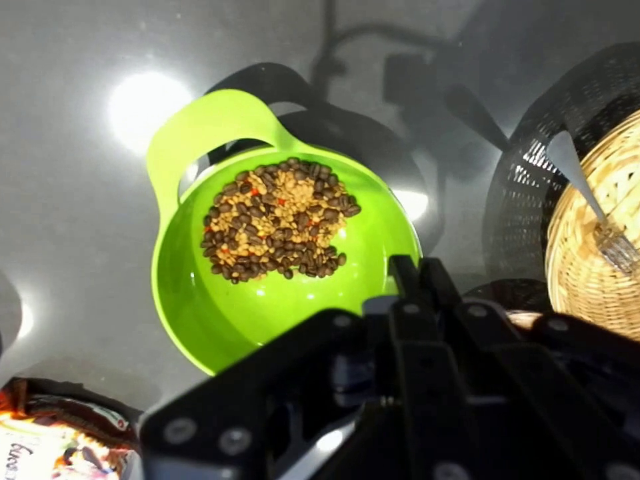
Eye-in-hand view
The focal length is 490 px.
The distance from the green bowl seen at <304, 300> to the point at <64, 207> is 21.0 centimeters.
The distance from the camera to the point at <571, 253> minus the distance to the point at <582, 173> comes out to 6.1 centimeters.
The point at <449, 105> is at a depth of 39.1 centimeters.
From the viewpoint of this photo, the green bowl seen at <304, 300> is 43.3 centimeters away.
